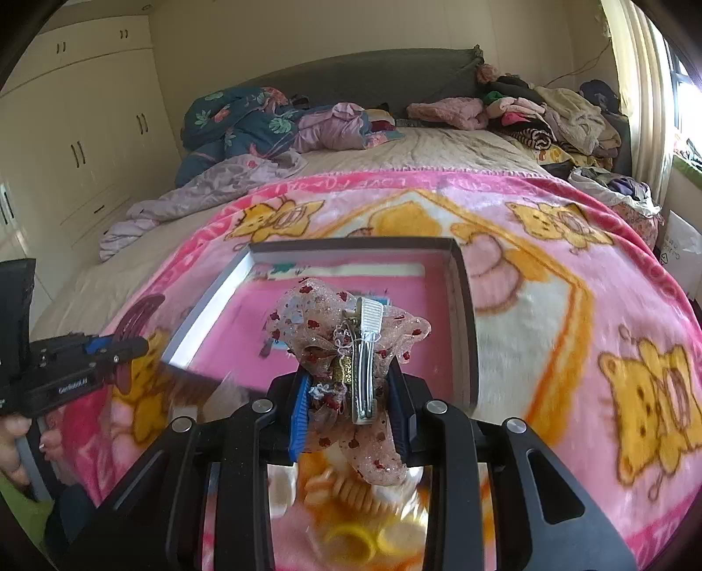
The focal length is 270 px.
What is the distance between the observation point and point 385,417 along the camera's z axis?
0.102 metres

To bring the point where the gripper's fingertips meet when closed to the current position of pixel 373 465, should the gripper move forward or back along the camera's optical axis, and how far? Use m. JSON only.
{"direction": "back", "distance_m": 0.029}

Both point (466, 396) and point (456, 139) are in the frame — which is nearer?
point (466, 396)

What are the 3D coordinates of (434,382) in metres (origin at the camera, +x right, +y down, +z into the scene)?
(0.074, 0.081, 0.216)

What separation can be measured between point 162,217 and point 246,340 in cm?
85.6

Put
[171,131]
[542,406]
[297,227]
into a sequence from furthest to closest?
1. [171,131]
2. [297,227]
3. [542,406]

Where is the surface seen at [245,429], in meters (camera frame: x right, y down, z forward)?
(-0.028, 0.039, 0.063)

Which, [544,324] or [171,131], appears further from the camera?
[171,131]

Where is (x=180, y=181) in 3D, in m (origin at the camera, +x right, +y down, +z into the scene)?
(-0.822, -0.522, 1.052)

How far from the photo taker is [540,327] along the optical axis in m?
0.229

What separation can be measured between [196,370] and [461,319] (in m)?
0.291

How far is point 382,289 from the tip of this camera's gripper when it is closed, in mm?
198

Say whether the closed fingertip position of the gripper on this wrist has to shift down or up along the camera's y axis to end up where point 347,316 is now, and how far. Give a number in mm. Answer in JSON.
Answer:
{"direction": "up", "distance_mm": 25}

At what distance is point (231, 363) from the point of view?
265mm

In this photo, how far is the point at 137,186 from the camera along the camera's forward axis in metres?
1.801

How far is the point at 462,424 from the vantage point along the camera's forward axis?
6.5 cm

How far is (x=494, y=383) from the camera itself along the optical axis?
20.1 cm

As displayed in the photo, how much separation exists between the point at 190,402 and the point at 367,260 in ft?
0.924

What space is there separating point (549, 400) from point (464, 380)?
0.086 metres

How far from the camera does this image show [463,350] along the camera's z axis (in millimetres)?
216

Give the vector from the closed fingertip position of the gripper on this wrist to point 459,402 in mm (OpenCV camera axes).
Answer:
(85, 51, 54)

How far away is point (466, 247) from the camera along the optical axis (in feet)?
1.198

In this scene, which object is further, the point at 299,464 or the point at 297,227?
the point at 297,227

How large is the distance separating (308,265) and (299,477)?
0.921ft

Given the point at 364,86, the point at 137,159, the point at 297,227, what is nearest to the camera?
the point at 297,227

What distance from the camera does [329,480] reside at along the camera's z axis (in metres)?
0.155

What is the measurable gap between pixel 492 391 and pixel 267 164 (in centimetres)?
95.6
